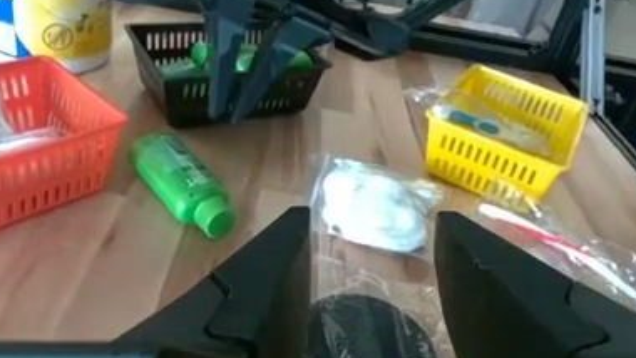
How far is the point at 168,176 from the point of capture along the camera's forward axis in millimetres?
354

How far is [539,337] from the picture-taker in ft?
0.22

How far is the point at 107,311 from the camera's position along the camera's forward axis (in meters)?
0.29

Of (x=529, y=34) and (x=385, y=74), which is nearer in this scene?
(x=385, y=74)

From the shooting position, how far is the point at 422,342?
299 mm

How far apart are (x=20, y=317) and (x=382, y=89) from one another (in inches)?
16.20

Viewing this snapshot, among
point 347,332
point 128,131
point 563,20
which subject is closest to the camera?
point 347,332

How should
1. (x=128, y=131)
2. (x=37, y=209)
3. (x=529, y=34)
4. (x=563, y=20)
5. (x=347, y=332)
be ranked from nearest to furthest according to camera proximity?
1. (x=347, y=332)
2. (x=37, y=209)
3. (x=128, y=131)
4. (x=563, y=20)
5. (x=529, y=34)

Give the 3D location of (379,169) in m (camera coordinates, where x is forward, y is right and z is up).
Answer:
(0.411, 0.046, 0.007)

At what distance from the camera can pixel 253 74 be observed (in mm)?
326

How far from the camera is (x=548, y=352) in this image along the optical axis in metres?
0.06

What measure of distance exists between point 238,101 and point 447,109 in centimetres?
17.2

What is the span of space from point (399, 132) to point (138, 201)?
248 mm

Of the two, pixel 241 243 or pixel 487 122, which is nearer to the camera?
pixel 241 243

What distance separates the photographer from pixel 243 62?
0.40 m

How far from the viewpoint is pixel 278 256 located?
3.30 inches

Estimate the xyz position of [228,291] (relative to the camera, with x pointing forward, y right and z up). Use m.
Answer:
(0.072, -0.012, -0.015)

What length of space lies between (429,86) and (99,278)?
42.3cm

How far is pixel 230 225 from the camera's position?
1.135 feet

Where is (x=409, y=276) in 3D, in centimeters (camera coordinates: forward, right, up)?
(34.4, 5.7, -6.1)

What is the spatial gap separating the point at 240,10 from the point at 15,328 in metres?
0.20

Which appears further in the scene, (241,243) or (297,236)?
(241,243)

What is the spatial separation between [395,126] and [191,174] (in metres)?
0.23
